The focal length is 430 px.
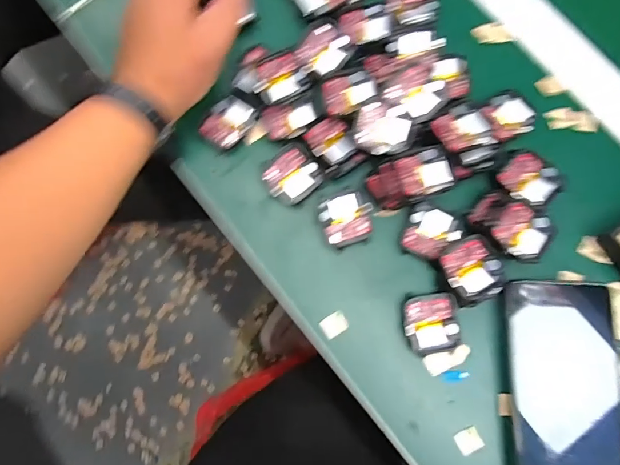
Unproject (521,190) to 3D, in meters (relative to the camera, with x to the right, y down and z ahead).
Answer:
(0.162, -0.032, 0.346)

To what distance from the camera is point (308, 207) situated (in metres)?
0.344

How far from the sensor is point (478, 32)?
15.26 inches

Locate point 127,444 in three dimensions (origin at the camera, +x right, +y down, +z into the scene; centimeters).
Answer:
(-42.4, 49.2, 95.6)

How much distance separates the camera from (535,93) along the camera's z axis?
1.252ft

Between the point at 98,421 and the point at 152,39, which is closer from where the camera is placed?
the point at 152,39

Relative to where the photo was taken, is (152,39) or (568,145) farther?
(568,145)

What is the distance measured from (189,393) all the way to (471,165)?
2.876 feet

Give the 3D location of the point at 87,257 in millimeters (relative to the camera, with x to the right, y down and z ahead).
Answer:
(-541, 60, 990)

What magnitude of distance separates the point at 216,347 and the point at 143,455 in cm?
29.3

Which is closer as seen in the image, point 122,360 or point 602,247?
point 602,247

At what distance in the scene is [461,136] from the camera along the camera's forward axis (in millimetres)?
338

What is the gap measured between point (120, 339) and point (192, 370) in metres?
0.191

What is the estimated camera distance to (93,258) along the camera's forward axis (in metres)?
0.998

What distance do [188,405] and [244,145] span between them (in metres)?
0.827

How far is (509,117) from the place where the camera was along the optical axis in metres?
0.368

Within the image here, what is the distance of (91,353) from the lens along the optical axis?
97.7 centimetres

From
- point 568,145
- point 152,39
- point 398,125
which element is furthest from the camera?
point 568,145

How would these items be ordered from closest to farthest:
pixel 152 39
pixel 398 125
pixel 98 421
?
pixel 152 39 → pixel 398 125 → pixel 98 421

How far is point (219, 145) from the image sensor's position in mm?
344

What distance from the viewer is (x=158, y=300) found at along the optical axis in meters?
1.028

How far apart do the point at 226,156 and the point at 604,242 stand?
306mm

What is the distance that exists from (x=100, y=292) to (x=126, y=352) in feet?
0.519
